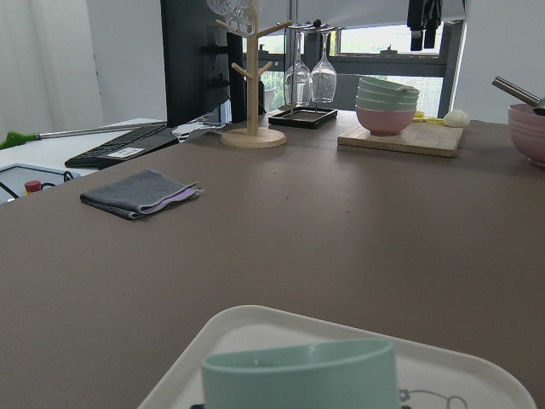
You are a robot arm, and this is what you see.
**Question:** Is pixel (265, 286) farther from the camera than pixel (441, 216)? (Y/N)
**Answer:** N

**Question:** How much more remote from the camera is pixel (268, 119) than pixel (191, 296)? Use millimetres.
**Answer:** 709 mm

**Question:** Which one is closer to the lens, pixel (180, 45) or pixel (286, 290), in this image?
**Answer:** pixel (286, 290)

